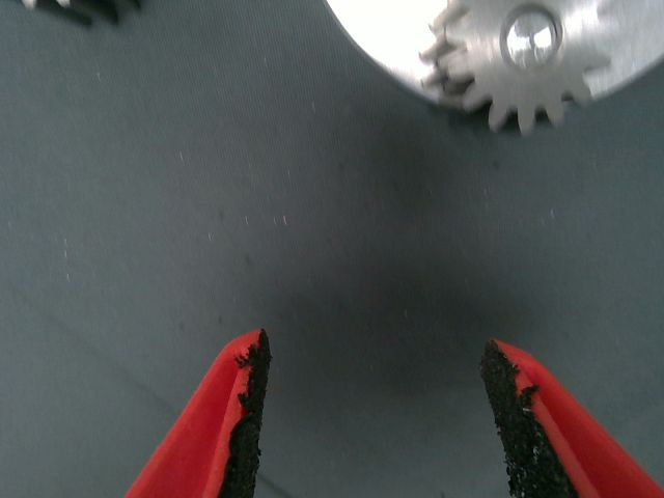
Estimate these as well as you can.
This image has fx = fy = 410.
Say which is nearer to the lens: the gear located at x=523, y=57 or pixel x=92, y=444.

gear located at x=523, y=57

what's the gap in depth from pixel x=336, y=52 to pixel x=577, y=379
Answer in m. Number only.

0.042

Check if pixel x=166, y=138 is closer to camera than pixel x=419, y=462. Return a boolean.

True

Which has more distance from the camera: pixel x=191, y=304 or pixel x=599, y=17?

pixel x=191, y=304

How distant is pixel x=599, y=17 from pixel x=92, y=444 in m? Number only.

0.232

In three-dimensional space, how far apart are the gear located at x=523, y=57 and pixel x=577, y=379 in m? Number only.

0.129

